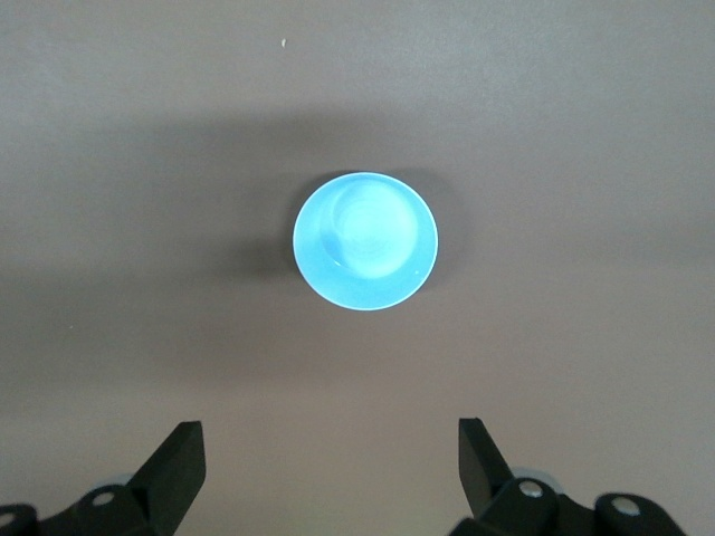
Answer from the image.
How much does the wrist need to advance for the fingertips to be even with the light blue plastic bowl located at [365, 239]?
23.6cm

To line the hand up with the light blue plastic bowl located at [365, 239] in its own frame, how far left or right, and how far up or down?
1.8cm right; 6.0cm up

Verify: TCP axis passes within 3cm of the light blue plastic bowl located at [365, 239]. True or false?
false

